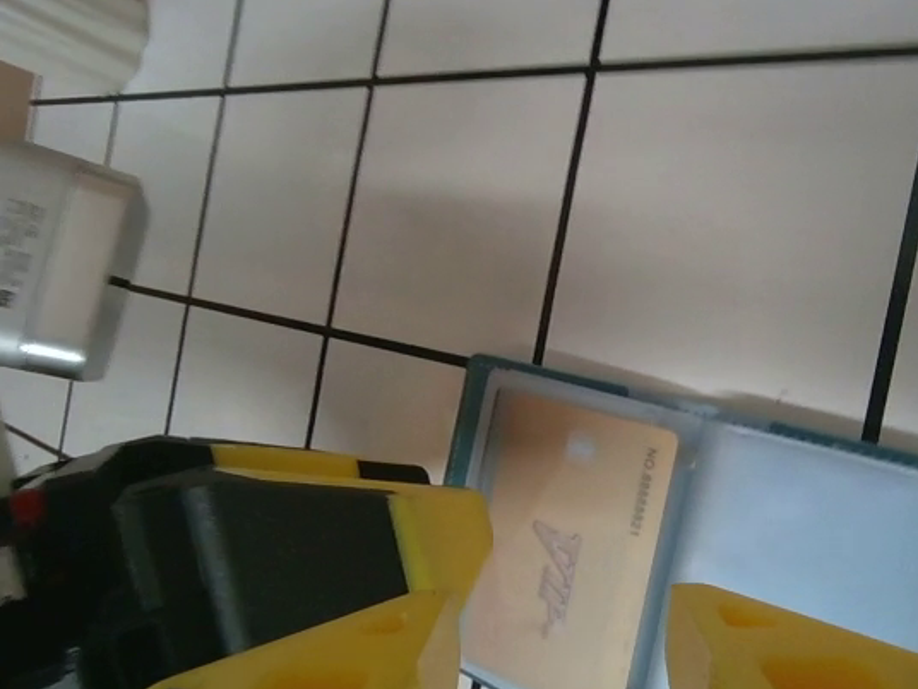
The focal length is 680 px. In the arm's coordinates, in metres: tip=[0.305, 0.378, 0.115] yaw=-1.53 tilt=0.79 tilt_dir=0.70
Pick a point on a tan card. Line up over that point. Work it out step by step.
Tan card: pixel (576, 475)
Spot straight below the gripper: (750, 547)
Gap right in the image ≈ -0.048 m
Gap up in the image ≈ 0.019 m
Image right, in the arm's axes = (cos(yaw), sin(yaw)) = (cos(-1.53), sin(-1.53)) = (0.041, -0.999)
Image up, in the arm's axes = (-sin(yaw), cos(yaw)) = (0.999, 0.041)
Move = gap right · image right + gap up · image up = -0.048 · (0.041, -0.999) + 0.019 · (0.999, 0.041) = (0.017, 0.049) m
Goal = tip + move = (0.305, 0.378) + (0.017, 0.049) = (0.322, 0.427) m
Length of the move = √(0.017² + 0.049²) = 0.052 m
Lined up already (within 0.02 m)? 0.052 ≥ 0.02, so no
